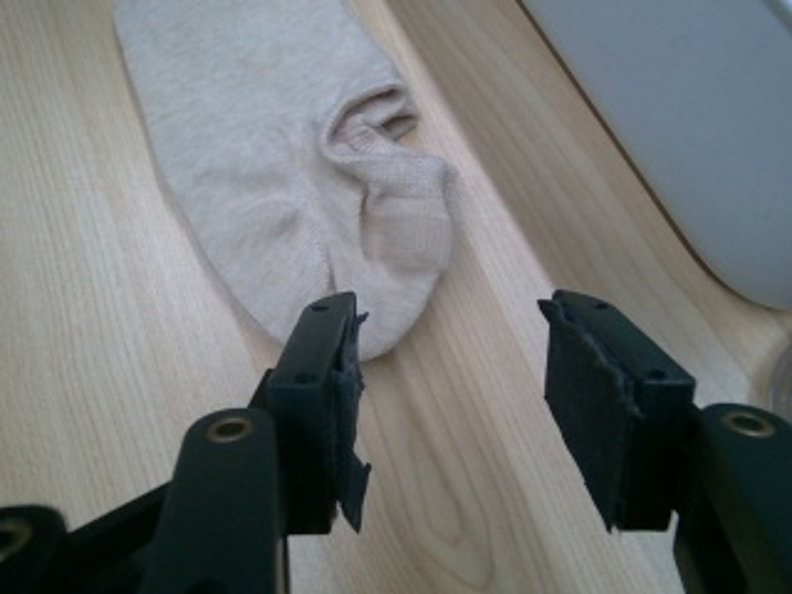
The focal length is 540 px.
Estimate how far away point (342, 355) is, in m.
0.09
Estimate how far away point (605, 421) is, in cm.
7.6
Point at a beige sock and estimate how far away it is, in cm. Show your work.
Position in the image: (278, 110)
Edge pixels: (185, 211), (406, 94)
Apparent span = sqrt((406 - 185)^2 + (211 - 94)^2) = 250 px
Physical span ≈ 8.4 cm
Depth = focal length * physical span / apparent span = 540 * 8.4 / 250 = 18.1 cm
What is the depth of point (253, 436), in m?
0.07
